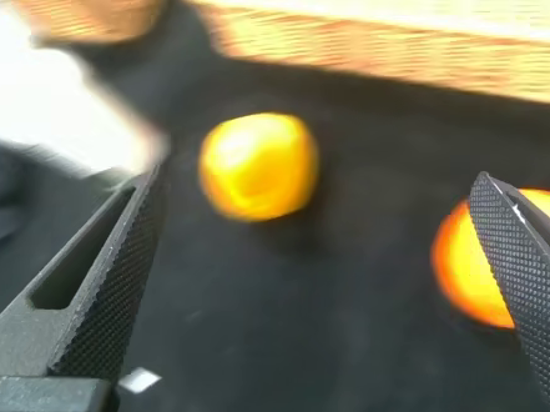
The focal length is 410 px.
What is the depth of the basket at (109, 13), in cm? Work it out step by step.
Physical span ~ 13.1 cm
Edge pixels: (15, 8), (160, 8)
Span in the image = 160 - 15 = 145 px
Depth = focal length * physical span / span in the image = 410 * 13.1 / 145 = 37.0 cm
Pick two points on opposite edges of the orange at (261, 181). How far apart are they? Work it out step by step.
Physical span ~ 6.8 cm
Edge pixels: (248, 117), (269, 218)
Span in the image = sqrt((269 - 248)**2 + (218 - 117)**2) = 103 px
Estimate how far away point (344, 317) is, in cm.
26.4
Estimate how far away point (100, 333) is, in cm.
8.1
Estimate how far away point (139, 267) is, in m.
0.102
